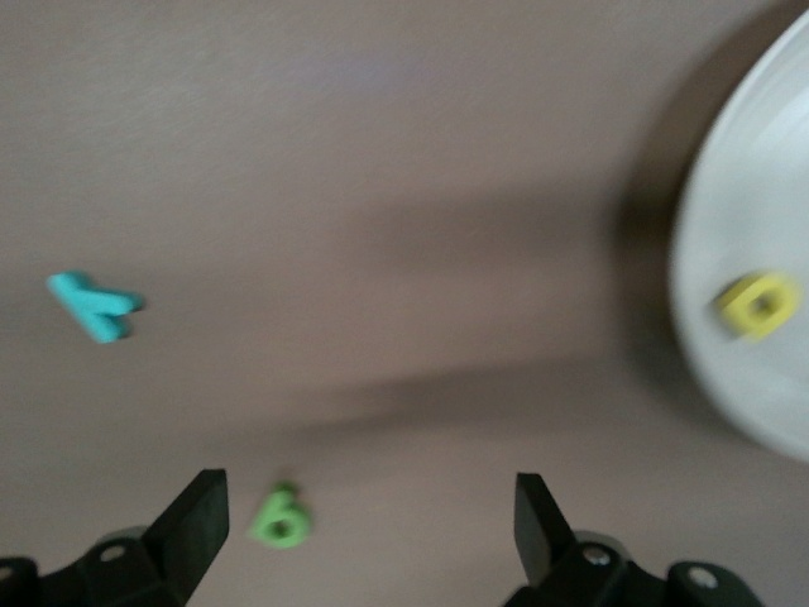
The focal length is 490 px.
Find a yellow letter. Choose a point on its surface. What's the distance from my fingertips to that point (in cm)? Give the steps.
Where the fingertips would meet: pixel (375, 483), depth ~ 16.4 cm
Yellow letter: pixel (757, 306), depth ~ 20.3 cm
Forward = object depth - fingertip depth = 20.3 - 16.4 = 3.9 cm
Right of the fingertips ~ 15.8 cm
Down from the fingertips ~ -5.9 cm
Straight-line distance = sqrt(forward**2 + right**2 + down**2) = sqrt(3.9**2 + 15.8**2 + (-5.9)**2) = 17.3 cm
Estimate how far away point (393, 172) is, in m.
0.20
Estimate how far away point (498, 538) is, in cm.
25.1
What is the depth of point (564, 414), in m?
0.23
